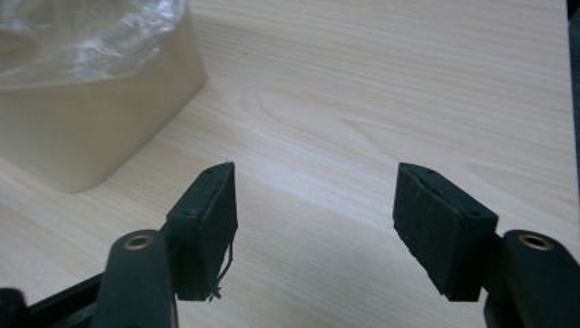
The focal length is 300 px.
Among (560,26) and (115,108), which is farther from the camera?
(560,26)

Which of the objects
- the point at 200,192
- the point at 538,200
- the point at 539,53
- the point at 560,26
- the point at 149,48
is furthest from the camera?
the point at 560,26

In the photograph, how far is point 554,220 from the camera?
163 mm

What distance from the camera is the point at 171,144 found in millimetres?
207

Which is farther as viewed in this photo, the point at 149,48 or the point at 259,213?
the point at 259,213

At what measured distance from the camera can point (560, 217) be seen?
0.538ft

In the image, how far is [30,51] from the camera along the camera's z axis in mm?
124

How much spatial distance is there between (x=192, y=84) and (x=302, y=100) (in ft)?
0.279

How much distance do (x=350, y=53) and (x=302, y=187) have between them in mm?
139

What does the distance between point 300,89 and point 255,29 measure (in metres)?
0.096

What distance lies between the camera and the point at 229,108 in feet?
0.734

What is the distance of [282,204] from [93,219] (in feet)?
0.370

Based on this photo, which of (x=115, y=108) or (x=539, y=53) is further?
(x=539, y=53)

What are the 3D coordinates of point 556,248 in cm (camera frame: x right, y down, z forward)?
(5.7, 1.8, 6.3)

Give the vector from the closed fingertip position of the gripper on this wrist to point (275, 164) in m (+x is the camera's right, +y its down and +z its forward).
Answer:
(-0.018, -0.006, 0.080)

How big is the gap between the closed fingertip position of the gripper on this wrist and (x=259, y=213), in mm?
70

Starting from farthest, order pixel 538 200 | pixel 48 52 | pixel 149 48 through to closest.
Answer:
pixel 538 200, pixel 149 48, pixel 48 52

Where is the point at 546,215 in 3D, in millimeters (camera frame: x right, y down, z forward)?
(144, 29, 165)

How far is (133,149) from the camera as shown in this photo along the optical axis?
20.0 centimetres

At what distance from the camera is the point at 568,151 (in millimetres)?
189

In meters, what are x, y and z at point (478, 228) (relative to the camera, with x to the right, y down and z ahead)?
(0.043, 0.015, 0.068)

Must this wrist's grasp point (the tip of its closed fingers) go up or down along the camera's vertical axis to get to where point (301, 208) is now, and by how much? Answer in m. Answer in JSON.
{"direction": "down", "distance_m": 0.020}

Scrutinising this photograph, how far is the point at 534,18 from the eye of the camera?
0.274 m

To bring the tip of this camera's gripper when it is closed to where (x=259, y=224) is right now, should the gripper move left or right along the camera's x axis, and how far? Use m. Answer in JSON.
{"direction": "left", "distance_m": 0.026}

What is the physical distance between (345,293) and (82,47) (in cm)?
17.0

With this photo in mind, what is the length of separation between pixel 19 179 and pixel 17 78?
0.348 feet

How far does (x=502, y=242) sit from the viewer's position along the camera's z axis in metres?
0.066
